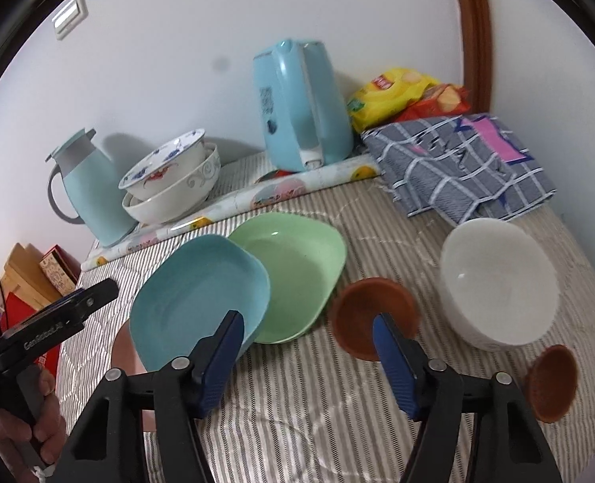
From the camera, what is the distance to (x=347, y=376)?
18.1 centimetres

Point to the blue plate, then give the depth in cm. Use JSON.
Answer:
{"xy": [196, 296], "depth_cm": 22.8}

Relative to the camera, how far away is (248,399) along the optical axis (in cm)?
18.5

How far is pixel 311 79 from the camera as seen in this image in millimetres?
279

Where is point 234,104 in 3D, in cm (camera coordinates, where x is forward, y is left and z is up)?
(41.4, 12.6, 26.8)

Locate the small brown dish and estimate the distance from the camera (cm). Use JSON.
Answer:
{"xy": [371, 308], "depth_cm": 20.0}

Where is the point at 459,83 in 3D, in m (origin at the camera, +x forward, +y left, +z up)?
(0.404, -0.387, 0.396)

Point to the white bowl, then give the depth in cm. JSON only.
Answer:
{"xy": [498, 284], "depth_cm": 19.0}

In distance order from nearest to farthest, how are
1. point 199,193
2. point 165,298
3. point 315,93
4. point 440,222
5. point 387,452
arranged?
point 387,452, point 165,298, point 440,222, point 315,93, point 199,193

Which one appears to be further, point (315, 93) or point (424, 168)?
point (315, 93)

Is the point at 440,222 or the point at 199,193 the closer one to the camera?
the point at 440,222

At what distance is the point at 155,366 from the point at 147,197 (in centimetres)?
26.2

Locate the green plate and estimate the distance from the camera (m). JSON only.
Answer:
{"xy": [295, 276], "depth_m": 0.262}

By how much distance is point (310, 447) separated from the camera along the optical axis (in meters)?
0.146

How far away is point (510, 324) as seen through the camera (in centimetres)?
16.0

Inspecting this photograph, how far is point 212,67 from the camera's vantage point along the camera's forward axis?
0.351 meters

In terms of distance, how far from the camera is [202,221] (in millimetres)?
347

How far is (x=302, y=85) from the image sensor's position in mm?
236

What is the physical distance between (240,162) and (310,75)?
0.246 meters

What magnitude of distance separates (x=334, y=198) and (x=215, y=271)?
0.187 m

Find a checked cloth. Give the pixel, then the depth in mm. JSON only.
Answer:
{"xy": [454, 165], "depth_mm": 263}

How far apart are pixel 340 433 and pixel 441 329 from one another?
12.8 cm
